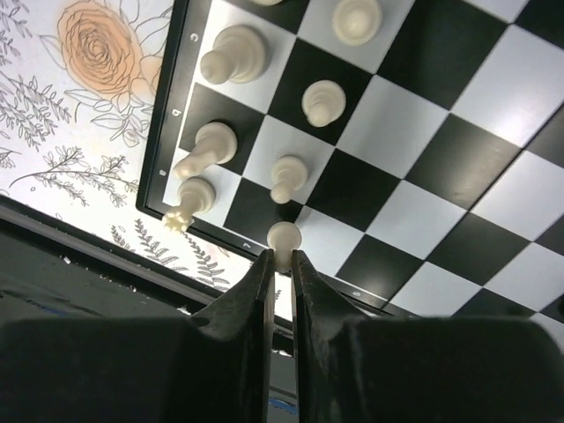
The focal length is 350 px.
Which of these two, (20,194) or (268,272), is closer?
(268,272)

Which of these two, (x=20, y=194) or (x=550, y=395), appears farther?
(x=20, y=194)

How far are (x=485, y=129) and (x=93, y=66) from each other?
0.567 ft

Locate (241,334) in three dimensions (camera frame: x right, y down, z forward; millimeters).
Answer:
(-8, 22, 64)

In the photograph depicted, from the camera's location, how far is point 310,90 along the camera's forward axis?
0.421ft

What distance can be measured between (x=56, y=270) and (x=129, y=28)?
7.06 inches

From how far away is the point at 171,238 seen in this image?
8.23 inches

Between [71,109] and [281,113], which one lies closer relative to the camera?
[281,113]

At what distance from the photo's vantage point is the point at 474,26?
11.3cm

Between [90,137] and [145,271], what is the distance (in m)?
0.093

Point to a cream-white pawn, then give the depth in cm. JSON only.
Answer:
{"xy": [285, 236], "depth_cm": 15.6}

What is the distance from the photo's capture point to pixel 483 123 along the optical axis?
0.128 meters

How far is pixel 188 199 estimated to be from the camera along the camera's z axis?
0.511ft

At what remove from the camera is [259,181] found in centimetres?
15.9

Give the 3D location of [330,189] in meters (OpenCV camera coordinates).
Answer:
(0.020, -0.012, 0.154)

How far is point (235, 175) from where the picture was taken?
159 mm

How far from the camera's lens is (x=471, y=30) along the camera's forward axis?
11.4 cm

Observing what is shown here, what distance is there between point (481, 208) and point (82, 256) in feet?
0.795
